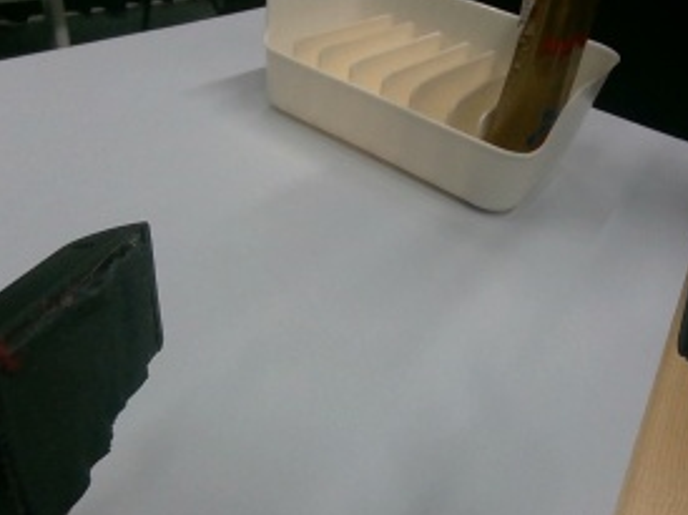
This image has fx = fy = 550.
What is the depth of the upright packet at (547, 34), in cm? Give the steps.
True size ≈ 3.8 cm
Edge pixels: (521, 26), (583, 45)
Apparent size = sqrt((583 - 521)^2 + (45 - 26)^2) = 65 px
Depth = focal length * true size / apparent size = 550 * 3.8 / 65 = 32.2 cm
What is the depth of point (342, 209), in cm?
33.9
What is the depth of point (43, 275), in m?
0.07
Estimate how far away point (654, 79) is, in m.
0.74
